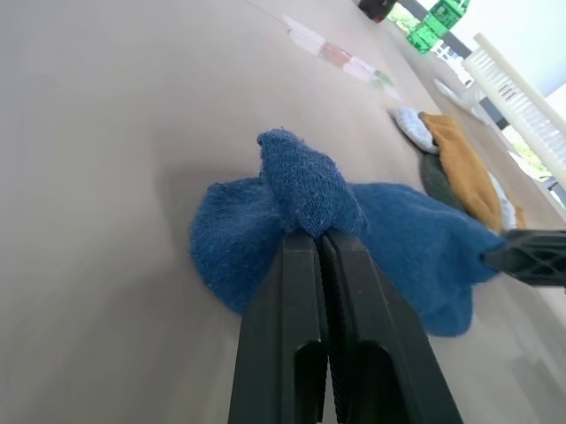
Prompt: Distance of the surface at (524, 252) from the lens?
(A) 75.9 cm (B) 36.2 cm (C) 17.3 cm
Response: C

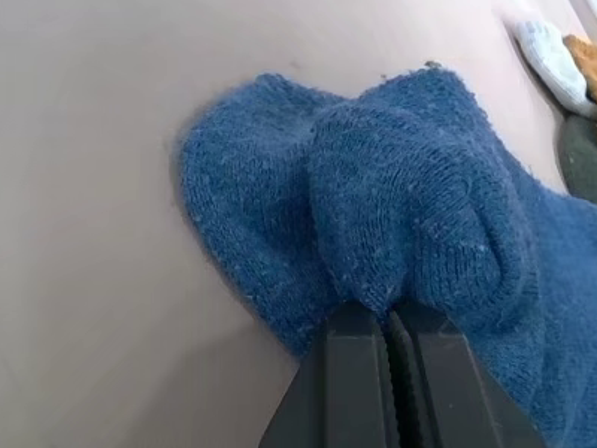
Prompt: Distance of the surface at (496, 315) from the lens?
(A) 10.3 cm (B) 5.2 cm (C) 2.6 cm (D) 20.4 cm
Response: A

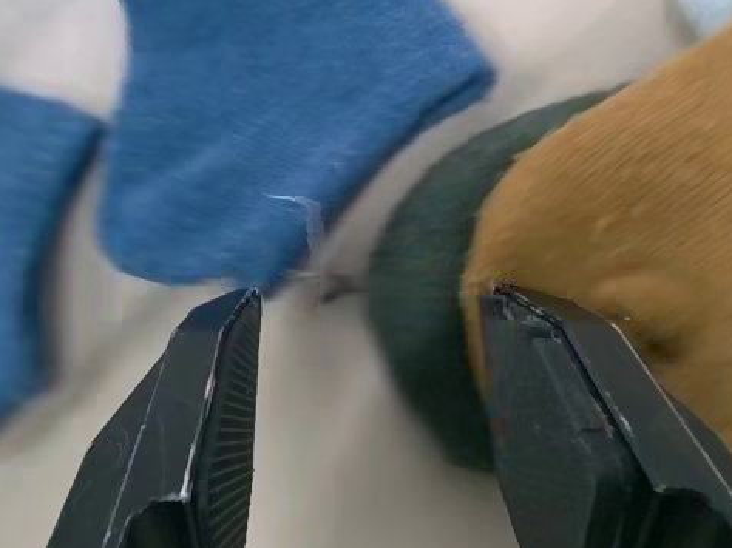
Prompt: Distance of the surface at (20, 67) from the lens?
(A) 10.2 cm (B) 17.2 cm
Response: B

